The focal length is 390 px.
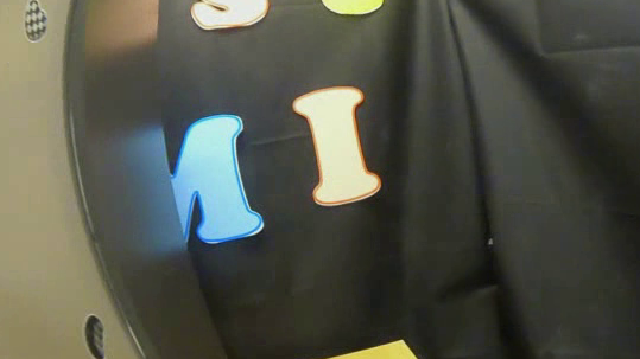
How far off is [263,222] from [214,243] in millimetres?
124

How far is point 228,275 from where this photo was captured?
2.725ft

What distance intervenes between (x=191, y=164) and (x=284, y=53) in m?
0.36

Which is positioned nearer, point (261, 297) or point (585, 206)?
point (585, 206)

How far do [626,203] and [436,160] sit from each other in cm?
48.1

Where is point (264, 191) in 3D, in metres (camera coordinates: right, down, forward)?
(-0.128, 0.028, 0.862)

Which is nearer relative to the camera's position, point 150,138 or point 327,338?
point 150,138

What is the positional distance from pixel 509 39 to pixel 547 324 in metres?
0.70

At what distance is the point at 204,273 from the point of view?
811mm

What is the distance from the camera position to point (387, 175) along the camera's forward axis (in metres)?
0.93

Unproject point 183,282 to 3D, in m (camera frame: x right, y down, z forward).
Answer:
(-0.217, 0.170, 0.544)

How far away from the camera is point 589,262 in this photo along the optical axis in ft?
1.81

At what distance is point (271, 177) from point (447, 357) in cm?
73.5

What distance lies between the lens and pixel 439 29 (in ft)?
2.92

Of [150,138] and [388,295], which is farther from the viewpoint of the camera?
[388,295]

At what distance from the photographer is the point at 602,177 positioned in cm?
53.3

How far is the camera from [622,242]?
0.49 metres

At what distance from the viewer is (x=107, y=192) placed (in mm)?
348

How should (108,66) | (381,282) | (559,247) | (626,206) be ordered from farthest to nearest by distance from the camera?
1. (381,282)
2. (559,247)
3. (626,206)
4. (108,66)

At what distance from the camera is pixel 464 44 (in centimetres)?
82.4

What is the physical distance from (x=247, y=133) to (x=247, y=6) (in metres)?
0.37

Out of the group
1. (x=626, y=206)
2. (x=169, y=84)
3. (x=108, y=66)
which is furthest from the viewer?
(x=169, y=84)

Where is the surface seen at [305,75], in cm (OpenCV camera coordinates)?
(-4.2, -28.7, 89.4)
